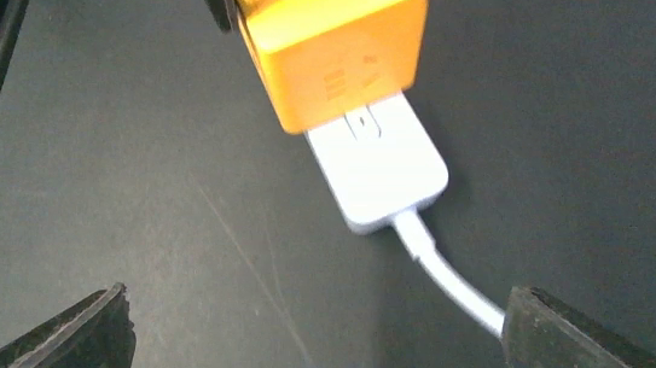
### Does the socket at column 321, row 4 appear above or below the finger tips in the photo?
The socket at column 321, row 4 appears above the finger tips in the photo.

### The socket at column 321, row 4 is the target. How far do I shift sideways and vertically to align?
Go 0.001 metres to the right and 0.050 metres up.

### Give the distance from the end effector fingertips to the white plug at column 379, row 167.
The gap is 0.095 metres.

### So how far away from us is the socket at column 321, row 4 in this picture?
The depth is 0.137 metres.

